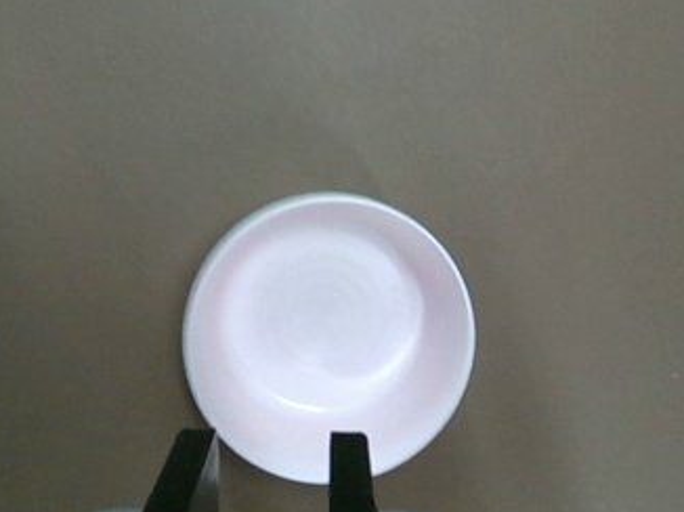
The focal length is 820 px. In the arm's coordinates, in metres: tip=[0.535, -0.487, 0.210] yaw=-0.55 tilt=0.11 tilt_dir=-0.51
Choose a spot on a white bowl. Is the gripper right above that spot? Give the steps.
White bowl: pixel (328, 309)
Where the gripper would land: (251, 279)
Error right in the picture ≈ 0.035 m
Error up in the picture ≈ -0.016 m
Picture right, in the arm's axes = (cos(yaw), sin(yaw)) = (cos(-0.55), sin(-0.55)) = (0.853, -0.523)
Picture up, in the arm's axes = (-sin(yaw), cos(yaw)) = (0.523, 0.853)
Move = error right × picture right + error up × picture up = 0.035 × (0.853, -0.523) + (-0.016) × (0.523, 0.853) = (0.021, -0.032) m
Target = tip + move = (0.535, -0.487) + (0.021, -0.032) = (0.556, -0.519) m
Distance to move = √(0.021² + (-0.032)²) = 0.038 m
Lined up (within 0.02 m)? 0.038 ≥ 0.02, so no
